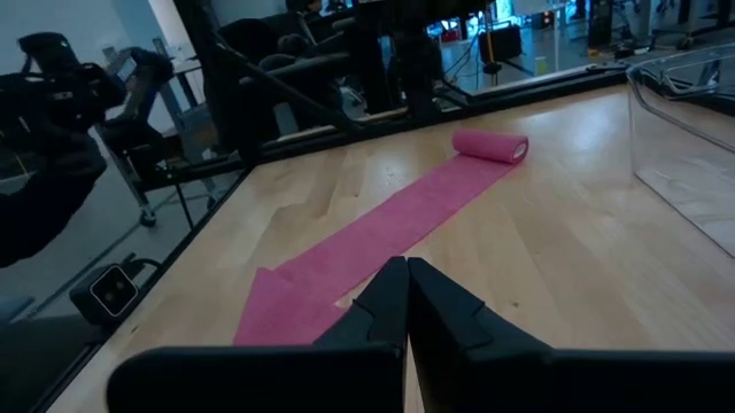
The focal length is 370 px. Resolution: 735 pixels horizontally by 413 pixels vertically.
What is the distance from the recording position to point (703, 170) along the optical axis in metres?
0.370

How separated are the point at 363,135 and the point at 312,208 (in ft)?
0.873

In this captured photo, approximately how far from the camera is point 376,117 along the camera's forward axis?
2.683ft

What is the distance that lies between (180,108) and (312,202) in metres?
2.489

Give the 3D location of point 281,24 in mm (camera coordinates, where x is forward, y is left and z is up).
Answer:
(1518, 365, 752)

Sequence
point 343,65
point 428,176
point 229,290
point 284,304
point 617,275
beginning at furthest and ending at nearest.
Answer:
point 343,65
point 428,176
point 229,290
point 284,304
point 617,275

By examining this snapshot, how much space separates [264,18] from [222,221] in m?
1.264

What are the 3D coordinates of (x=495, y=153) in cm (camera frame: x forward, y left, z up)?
(49.3, -16.5, 7.3)

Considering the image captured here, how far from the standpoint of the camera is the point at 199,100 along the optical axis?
2941 millimetres

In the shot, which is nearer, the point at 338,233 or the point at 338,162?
the point at 338,233

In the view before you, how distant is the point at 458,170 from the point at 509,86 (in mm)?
369

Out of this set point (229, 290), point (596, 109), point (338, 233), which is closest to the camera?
point (229, 290)

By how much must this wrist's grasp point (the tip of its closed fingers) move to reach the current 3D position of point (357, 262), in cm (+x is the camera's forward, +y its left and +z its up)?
(27.5, 2.4, -3.7)

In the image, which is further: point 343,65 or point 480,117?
point 343,65

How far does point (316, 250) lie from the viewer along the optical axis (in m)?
0.422

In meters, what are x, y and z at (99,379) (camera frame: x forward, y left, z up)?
(0.327, 0.242, -0.152)

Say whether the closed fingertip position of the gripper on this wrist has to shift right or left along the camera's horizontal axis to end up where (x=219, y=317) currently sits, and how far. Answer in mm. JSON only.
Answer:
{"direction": "left", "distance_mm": 158}

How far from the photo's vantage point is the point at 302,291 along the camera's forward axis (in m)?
0.363

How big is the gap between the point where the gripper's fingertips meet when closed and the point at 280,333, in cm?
24.6

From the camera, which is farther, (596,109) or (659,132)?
(596,109)

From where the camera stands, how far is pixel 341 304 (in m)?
0.334

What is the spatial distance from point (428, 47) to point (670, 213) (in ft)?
1.492

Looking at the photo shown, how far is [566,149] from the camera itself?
1.593 ft

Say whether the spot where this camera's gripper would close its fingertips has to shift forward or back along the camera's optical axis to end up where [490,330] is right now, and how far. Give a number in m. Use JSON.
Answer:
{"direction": "back", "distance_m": 0.046}

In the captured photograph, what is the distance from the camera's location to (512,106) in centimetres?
68.9

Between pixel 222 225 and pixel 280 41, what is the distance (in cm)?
105.6

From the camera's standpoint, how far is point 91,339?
374mm
